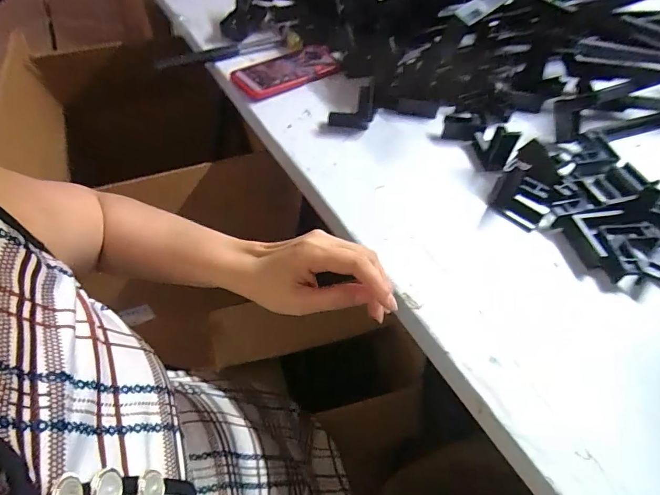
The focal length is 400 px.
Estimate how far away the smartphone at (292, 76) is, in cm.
61.2
